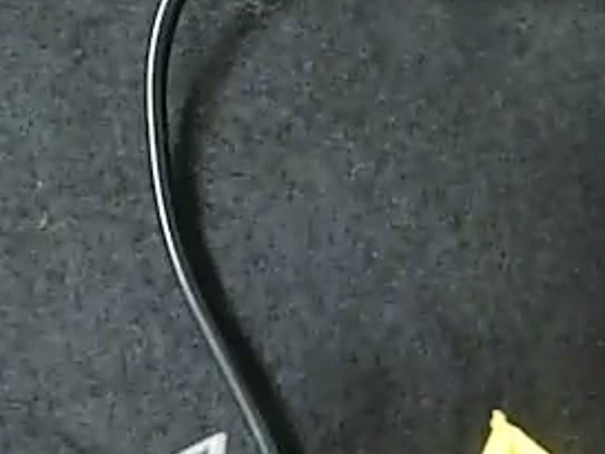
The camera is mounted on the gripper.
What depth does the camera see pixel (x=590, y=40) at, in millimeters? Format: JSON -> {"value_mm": 171}
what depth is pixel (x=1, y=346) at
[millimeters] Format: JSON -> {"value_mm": 167}
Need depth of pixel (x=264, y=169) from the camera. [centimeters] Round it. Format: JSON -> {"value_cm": 17}
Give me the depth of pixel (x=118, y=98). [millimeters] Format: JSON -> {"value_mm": 179}
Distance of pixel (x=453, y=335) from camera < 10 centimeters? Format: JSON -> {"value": false}
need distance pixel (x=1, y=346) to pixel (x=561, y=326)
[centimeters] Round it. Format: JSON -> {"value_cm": 9}
